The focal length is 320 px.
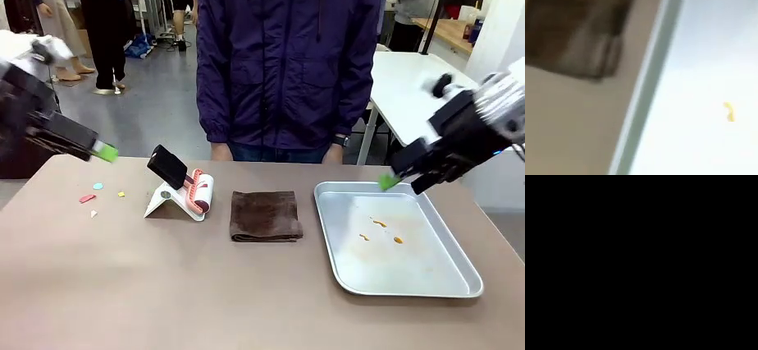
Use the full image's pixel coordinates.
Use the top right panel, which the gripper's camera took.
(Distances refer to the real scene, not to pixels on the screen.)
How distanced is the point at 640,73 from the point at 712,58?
0.085 m

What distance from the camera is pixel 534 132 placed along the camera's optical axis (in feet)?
1.390

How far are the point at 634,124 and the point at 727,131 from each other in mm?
105

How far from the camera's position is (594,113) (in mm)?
403

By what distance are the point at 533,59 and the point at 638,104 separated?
0.556 ft

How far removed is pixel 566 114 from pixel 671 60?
0.152m

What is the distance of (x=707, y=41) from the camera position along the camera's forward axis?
1.231ft

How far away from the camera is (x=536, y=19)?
43.8 centimetres

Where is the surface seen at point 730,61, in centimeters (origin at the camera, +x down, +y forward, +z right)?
(-3.1, 36.5, 10.3)

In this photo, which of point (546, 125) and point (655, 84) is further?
point (546, 125)

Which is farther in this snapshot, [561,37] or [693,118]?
[561,37]

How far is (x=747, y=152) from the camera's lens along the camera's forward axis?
34.3 centimetres

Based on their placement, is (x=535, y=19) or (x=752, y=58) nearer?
(x=752, y=58)

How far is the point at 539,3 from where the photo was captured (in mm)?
441

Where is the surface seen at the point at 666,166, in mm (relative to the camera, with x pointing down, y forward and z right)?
(89, 363, 30)

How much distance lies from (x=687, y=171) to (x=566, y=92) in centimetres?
18.5

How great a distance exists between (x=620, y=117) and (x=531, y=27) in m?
0.182

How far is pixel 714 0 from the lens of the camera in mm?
381

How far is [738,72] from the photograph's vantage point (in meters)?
0.361

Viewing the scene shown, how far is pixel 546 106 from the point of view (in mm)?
423

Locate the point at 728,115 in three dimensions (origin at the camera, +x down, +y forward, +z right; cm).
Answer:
(2.8, 35.5, 9.8)
